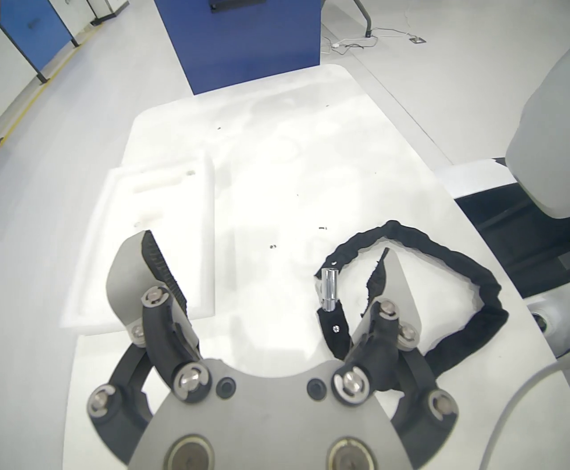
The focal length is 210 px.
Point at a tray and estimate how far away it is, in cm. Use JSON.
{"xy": [148, 214], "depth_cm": 35.2}
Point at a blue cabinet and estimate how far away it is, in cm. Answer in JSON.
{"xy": [246, 40], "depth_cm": 53.9}
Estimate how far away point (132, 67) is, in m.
2.304
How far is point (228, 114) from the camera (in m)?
0.521
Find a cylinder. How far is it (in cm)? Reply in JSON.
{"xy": [327, 288], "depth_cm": 24.3}
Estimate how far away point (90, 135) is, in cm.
173.3
